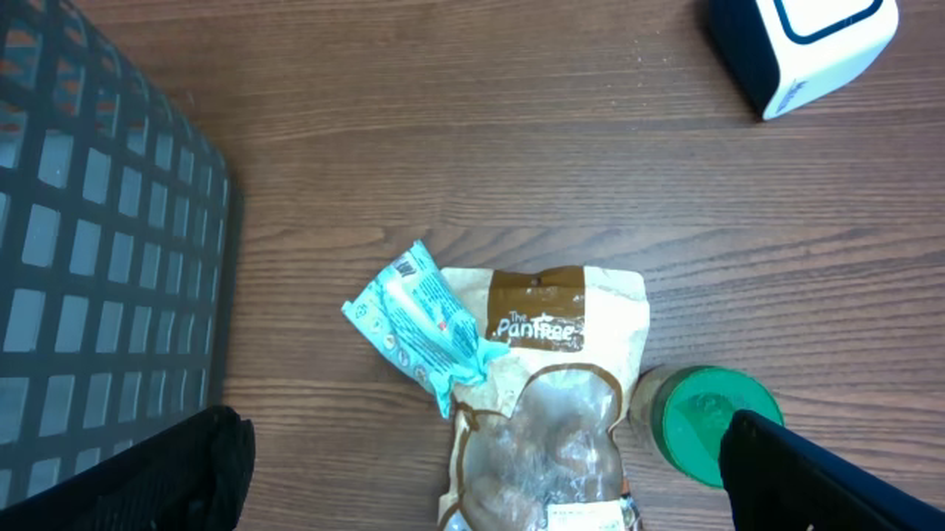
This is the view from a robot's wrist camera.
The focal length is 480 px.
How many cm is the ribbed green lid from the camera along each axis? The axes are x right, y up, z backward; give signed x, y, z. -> 12.8, -7.0, -26.6
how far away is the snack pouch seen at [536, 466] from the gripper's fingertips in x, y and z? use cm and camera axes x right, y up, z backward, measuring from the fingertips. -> 4.2, -9.7, -21.6
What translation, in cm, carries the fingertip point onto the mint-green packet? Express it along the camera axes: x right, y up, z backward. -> -4.5, 0.0, -24.2
